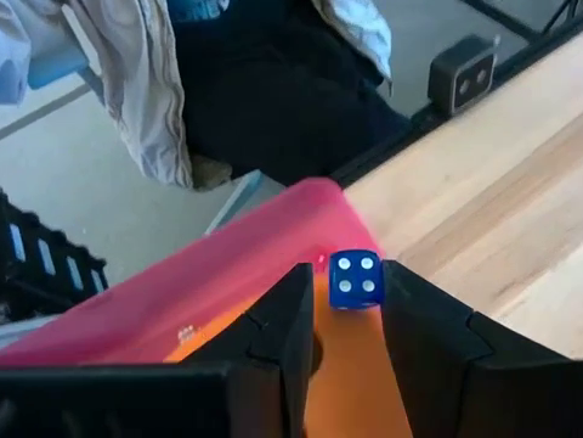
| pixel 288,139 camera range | 65 centimetres |
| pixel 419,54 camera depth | 156 centimetres |
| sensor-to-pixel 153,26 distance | 64 centimetres |
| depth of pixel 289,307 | 8 centimetres |
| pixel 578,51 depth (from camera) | 34 centimetres |
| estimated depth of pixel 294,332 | 7 centimetres |
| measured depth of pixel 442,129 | 33 centimetres |
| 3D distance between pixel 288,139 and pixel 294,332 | 60 centimetres |
